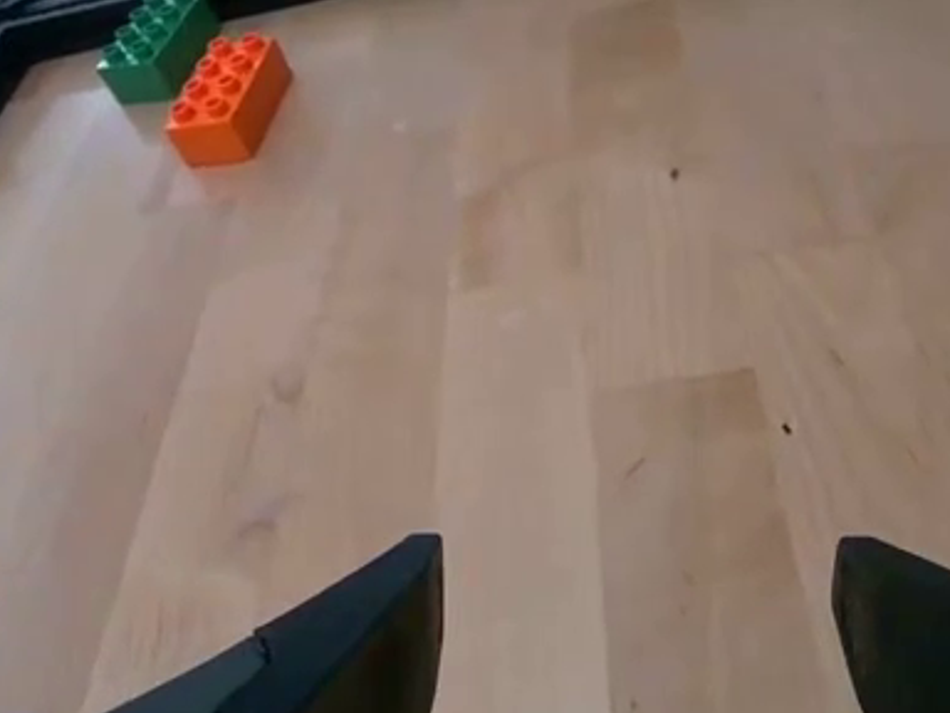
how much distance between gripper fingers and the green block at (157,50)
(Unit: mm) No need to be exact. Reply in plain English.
Around 392 mm to the green block at (157,50).
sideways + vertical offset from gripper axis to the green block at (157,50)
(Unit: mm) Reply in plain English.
You'd move 205 mm to the left and 103 mm up.
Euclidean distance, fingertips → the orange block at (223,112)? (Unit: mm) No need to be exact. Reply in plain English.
About 312 mm from the orange block at (223,112).
